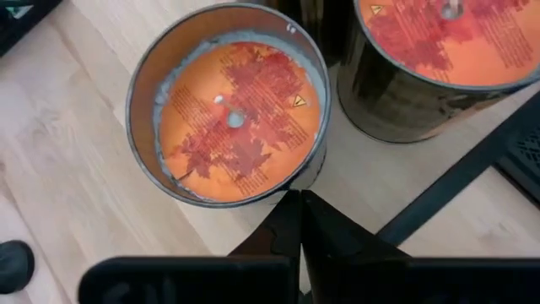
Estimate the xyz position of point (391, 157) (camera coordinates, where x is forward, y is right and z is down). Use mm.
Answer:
(164, 73, 2)

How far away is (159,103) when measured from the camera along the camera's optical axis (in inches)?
4.40

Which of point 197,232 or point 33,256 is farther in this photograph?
point 33,256

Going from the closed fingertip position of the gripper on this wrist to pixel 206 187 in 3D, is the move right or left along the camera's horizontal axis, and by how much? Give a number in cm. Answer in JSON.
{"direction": "left", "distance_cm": 3.5}

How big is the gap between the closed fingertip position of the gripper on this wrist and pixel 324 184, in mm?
64

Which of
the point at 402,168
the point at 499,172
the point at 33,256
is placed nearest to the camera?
the point at 402,168

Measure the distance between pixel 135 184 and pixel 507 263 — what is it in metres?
0.384

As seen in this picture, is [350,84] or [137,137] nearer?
[137,137]

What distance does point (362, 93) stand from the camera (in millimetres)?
126

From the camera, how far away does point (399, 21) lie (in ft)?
0.330

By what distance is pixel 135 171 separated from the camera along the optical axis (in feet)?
1.175

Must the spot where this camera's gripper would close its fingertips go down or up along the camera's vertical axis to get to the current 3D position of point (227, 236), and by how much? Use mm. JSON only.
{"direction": "down", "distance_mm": 79}

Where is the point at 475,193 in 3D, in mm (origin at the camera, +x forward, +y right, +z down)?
(283, 214, 42)

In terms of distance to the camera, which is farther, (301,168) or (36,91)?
(36,91)

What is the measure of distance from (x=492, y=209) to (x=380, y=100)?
25.7 cm

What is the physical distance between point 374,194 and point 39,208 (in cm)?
44.4

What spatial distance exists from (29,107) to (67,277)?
0.839 feet

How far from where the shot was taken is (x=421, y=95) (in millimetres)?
93

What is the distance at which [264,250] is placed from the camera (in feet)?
0.197

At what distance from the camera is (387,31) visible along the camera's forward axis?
0.330 feet

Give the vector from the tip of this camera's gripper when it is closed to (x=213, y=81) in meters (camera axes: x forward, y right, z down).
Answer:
(0.002, -0.034, -0.048)

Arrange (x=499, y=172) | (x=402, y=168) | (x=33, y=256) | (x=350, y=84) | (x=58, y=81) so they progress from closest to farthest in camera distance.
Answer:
1. (x=350, y=84)
2. (x=402, y=168)
3. (x=499, y=172)
4. (x=33, y=256)
5. (x=58, y=81)

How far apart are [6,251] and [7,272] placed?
27 millimetres

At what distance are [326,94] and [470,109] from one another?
0.174 feet

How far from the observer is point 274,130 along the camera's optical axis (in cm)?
10.3

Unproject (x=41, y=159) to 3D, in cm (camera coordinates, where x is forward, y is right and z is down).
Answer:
(38.7, -33.1, 0.7)

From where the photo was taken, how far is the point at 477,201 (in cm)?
28.2
